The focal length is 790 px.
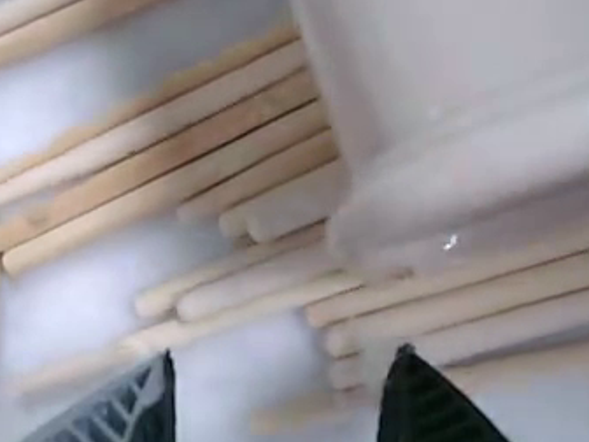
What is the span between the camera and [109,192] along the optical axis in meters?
0.15

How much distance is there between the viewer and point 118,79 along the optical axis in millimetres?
158

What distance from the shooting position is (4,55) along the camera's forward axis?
0.16 m

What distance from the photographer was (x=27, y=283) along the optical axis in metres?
0.16

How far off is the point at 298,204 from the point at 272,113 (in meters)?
0.02

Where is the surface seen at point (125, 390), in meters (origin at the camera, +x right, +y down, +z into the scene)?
(-0.025, 0.026, 0.117)

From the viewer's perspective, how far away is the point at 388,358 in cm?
14.5

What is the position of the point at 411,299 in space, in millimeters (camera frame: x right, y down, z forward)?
(21, 14, 144)

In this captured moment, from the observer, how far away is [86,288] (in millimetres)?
152

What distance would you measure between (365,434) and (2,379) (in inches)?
2.87

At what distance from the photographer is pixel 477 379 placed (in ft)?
0.47

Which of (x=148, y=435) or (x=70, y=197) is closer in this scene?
(x=148, y=435)

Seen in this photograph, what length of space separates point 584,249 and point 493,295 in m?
0.02

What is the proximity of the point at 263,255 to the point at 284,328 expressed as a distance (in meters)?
0.01

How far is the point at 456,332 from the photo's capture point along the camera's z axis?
5.65 inches

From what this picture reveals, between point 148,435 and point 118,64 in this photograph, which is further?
point 118,64

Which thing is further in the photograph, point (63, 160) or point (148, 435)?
point (63, 160)

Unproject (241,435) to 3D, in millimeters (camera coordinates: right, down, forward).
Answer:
(-10, 40, 146)

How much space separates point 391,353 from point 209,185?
0.05 meters

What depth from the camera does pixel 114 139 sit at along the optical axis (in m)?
0.15

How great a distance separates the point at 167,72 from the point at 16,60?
34 mm
